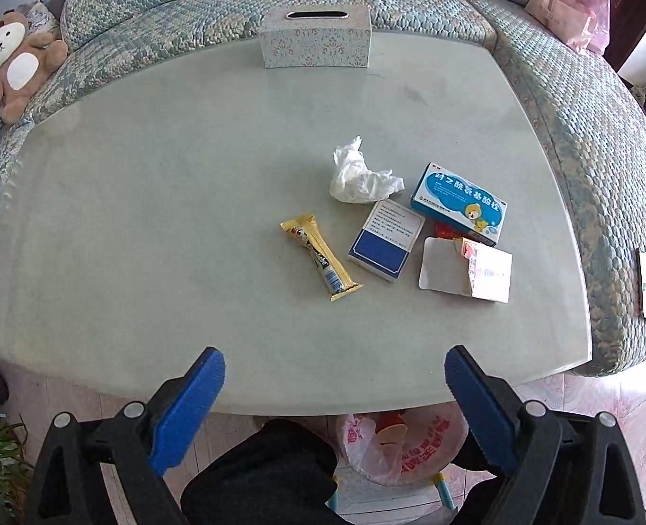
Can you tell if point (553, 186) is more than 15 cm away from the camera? yes
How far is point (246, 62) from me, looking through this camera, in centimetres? 44.1
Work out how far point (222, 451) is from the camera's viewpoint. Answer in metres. 0.676
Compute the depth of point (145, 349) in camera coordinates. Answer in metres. 0.309
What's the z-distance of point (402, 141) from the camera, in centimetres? 37.2
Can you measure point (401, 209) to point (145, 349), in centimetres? 35.9
